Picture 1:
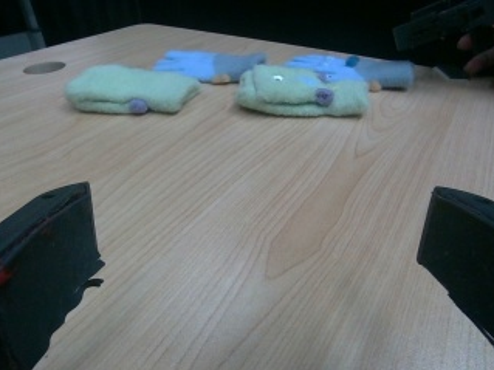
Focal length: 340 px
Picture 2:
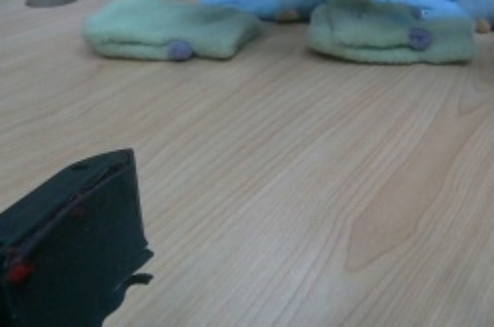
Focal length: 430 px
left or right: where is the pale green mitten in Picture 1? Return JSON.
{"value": "left"}

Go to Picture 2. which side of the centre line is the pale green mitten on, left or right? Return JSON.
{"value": "right"}

